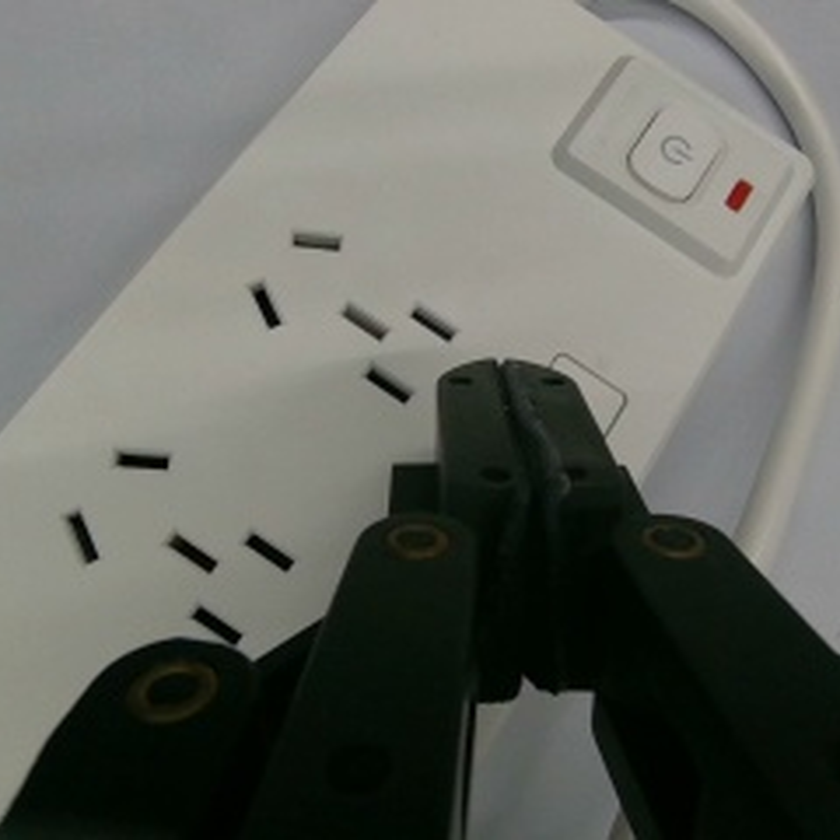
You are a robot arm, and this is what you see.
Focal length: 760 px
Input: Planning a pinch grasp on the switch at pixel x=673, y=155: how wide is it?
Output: 1.2 centimeters
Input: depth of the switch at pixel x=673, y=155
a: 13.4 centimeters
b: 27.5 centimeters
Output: a
